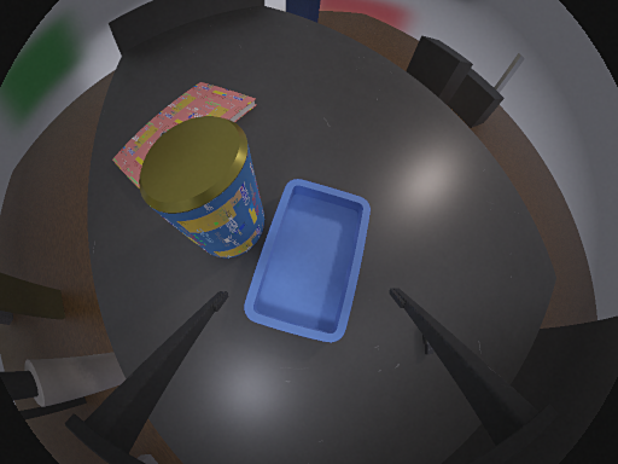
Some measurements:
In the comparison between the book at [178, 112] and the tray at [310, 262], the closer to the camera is the tray.
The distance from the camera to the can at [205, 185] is 0.10 meters.
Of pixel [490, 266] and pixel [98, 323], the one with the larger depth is pixel [98, 323].
